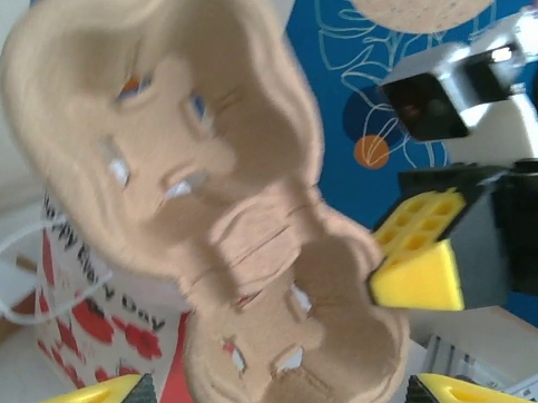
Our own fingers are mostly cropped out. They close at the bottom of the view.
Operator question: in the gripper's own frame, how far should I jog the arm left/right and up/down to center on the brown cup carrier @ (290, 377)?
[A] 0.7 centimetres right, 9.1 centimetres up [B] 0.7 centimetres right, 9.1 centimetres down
[B]
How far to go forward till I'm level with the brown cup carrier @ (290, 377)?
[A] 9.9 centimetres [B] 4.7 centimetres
[A]
